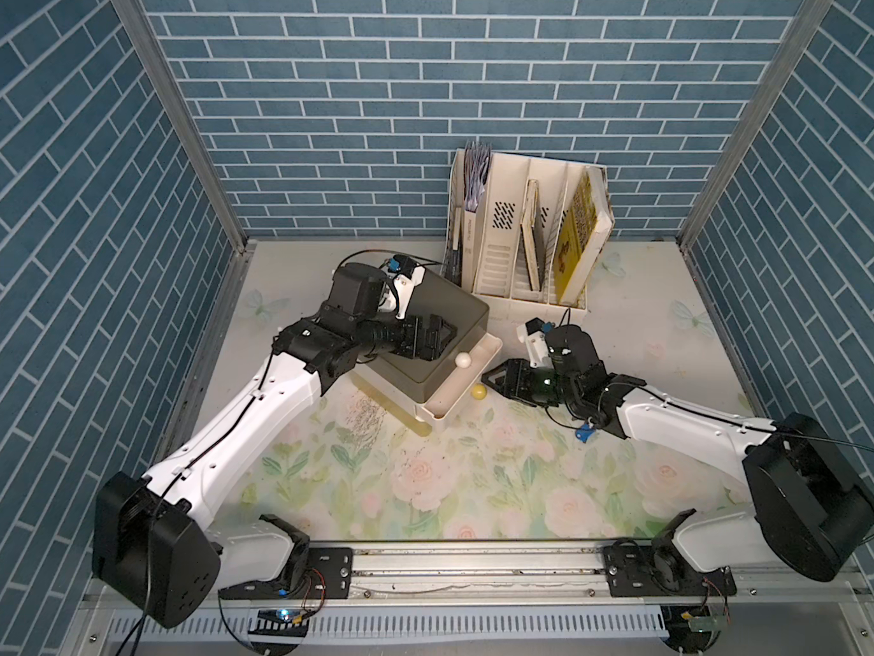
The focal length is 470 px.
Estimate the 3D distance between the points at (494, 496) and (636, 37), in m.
0.883
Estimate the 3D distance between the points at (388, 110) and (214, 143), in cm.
40.5
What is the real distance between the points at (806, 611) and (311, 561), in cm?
80.4
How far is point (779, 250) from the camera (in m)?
0.931
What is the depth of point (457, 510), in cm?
81.9
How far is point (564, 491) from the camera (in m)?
0.842
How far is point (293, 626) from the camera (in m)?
0.735
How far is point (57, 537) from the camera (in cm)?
68.0
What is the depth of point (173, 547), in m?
0.379
